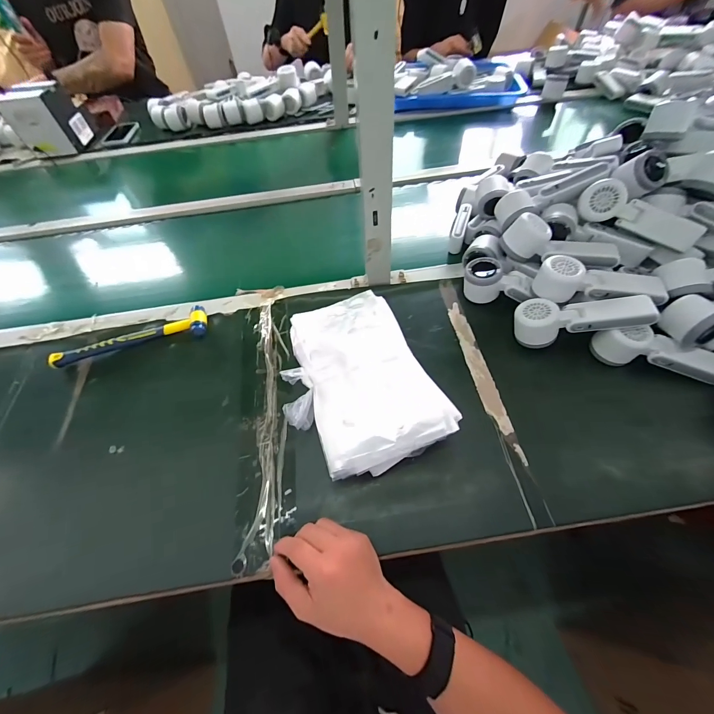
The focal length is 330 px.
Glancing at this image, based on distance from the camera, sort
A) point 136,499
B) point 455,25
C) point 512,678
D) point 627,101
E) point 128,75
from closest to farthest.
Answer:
point 512,678
point 136,499
point 627,101
point 128,75
point 455,25

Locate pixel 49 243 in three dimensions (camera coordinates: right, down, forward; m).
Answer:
(-1.534, -0.567, 1.641)

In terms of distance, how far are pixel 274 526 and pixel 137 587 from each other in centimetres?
36.8

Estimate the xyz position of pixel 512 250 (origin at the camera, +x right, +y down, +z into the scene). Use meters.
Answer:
(0.254, -0.174, 0.537)

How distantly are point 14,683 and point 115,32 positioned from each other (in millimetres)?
1922

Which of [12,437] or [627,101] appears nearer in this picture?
[12,437]

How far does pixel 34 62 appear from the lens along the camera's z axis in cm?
101.7

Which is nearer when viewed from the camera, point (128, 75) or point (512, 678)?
point (512, 678)

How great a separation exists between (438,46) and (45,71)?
1280 millimetres

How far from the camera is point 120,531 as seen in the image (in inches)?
21.74

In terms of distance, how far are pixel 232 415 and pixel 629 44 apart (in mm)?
1545

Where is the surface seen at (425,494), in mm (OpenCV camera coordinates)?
(86, 170, 407)

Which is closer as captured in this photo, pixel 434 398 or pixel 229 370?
pixel 434 398

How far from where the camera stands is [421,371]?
452 mm

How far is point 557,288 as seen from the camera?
467mm

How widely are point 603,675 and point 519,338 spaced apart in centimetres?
80.6

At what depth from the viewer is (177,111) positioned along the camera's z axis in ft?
3.223

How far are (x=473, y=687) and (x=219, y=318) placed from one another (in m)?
0.586

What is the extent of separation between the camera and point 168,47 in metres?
1.884

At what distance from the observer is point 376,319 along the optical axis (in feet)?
1.574

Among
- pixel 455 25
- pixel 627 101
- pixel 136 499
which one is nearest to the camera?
pixel 136 499

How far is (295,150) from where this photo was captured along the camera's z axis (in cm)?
111.5

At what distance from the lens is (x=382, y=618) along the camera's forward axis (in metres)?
0.321
